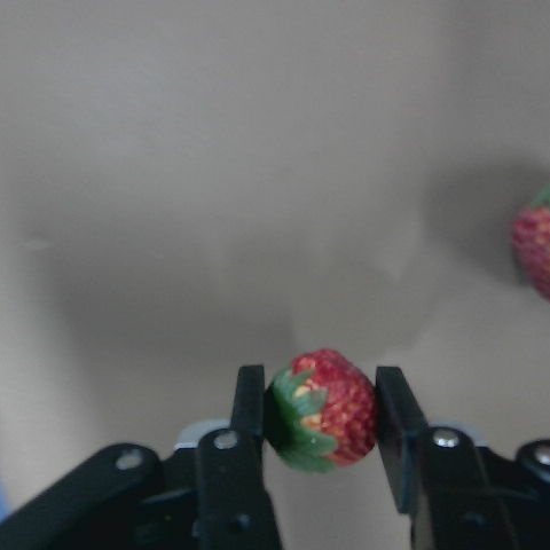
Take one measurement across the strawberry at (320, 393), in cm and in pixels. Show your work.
Actual span ≈ 3.1 cm
Endpoints: (320, 350), (320, 471)
Span in the image = 471 - 350 = 121 px
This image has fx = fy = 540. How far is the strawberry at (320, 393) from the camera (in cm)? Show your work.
Depth = focal length * actual span / span in the image = 540 * 3.1 / 121 = 13.8 cm
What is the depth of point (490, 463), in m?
0.107
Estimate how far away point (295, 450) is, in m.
0.136
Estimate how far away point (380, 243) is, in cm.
16.1
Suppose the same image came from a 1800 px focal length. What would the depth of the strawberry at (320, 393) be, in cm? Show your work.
Depth = focal length * actual span / span in the image = 1800 * 3.1 / 121 = 46.1 cm
